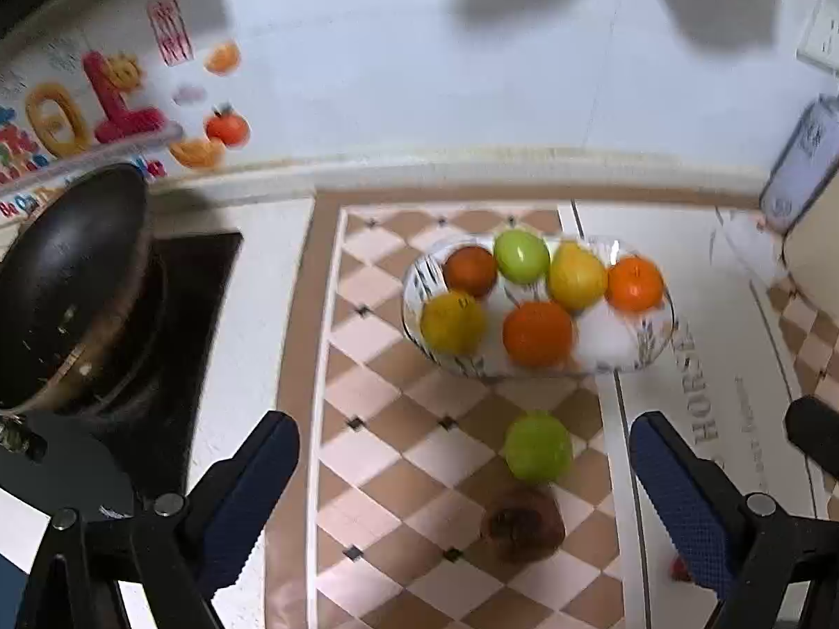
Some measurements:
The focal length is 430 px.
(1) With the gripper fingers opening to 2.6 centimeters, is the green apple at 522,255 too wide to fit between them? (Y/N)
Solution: Y
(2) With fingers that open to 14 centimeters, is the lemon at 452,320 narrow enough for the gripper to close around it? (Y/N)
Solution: Y
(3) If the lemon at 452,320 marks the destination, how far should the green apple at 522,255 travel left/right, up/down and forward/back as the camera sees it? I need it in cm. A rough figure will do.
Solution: 7 left, then 6 down, then 5 back
